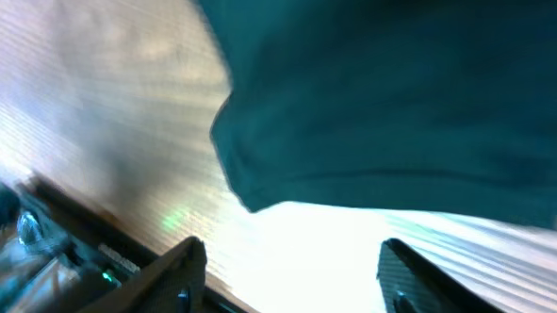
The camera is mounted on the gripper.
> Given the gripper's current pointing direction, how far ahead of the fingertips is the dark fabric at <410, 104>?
1.9 inches.
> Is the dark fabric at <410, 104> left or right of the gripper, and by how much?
Right 1.9 inches.
